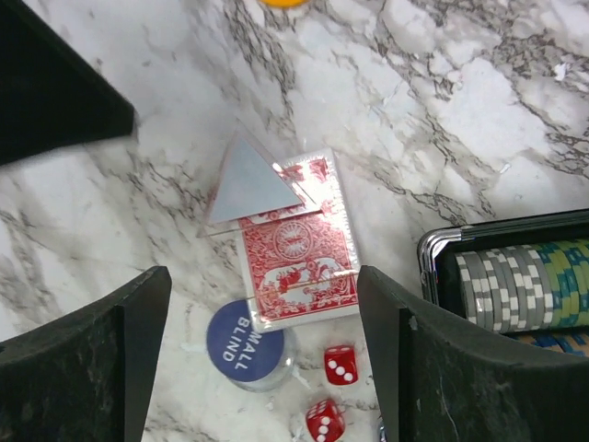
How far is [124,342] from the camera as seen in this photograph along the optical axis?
0.335 feet

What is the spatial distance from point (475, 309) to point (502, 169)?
0.086 m

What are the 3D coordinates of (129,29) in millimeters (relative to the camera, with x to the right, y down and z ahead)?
(-109, -127, 258)

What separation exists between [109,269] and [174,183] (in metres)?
0.074

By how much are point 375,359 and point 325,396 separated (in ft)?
0.432

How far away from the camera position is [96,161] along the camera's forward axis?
0.866 ft

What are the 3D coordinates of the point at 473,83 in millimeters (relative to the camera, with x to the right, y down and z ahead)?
(98, -76, 223)

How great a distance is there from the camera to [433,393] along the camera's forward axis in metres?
0.080

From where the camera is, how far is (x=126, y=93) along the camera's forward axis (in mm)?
259

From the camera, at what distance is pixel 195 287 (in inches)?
9.97

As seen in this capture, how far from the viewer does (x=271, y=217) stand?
8.60 inches

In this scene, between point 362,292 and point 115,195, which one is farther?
point 115,195

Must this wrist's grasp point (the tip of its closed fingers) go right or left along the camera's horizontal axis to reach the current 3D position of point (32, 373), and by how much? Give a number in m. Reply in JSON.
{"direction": "left", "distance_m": 0.032}

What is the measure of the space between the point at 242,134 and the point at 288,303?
0.348ft

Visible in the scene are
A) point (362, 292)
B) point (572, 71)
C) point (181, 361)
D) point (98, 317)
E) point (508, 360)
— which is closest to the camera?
point (508, 360)

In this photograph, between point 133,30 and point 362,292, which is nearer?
point 362,292

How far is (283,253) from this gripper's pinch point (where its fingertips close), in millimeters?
69

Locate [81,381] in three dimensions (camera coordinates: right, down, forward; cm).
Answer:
(-4.4, 3.3, 8.0)

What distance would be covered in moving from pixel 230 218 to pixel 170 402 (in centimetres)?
13.5

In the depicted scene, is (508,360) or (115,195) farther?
(115,195)

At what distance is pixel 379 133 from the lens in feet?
0.761

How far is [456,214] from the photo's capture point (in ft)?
0.740

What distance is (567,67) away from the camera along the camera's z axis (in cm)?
21.5

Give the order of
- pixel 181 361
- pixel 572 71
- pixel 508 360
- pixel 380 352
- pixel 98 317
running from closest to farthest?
pixel 508 360 → pixel 98 317 → pixel 380 352 → pixel 572 71 → pixel 181 361

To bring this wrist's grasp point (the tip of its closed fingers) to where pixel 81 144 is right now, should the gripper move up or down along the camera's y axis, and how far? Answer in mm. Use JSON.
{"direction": "up", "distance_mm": 46}

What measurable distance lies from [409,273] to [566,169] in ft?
0.322

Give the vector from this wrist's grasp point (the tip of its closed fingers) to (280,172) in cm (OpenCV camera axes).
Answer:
(0.3, -4.6, 7.3)
